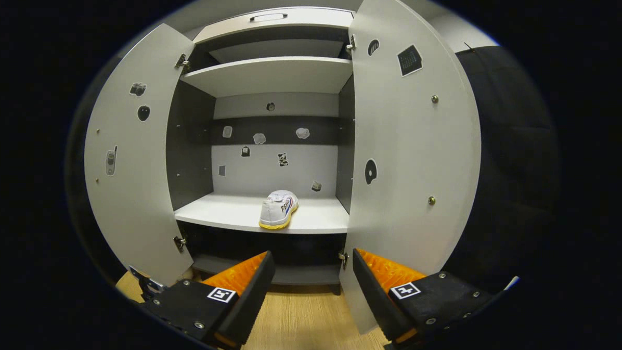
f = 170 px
Compute the norm of the vector from pixel (316, 183) to pixel (397, 277). (in cm)

roughly 55.1 centimetres

Compute the norm of the vector from pixel (201, 216) to pixel (236, 227). (in cm)

roughly 11.9 centimetres

Compute the norm of the vector from pixel (208, 92) to pixel (420, 104). (in cm)

roughly 64.4 centimetres

Is pixel (380, 230) in excess of 10 centimetres from the lens? Return a boolean.

True

what depth is pixel (208, 92) at
(in cm)

Roughly 45.3 centimetres.

Determine whether pixel (420, 104) is positioned at a distance of less than 7 centimetres from the camera. Return a boolean.

False

camera to pixel (236, 227) distance pls
(in cm)

I'd say 34.9 centimetres.

How far away from the viewer does pixel (397, 277) sit, in cm?

Roughly 8.1 centimetres.

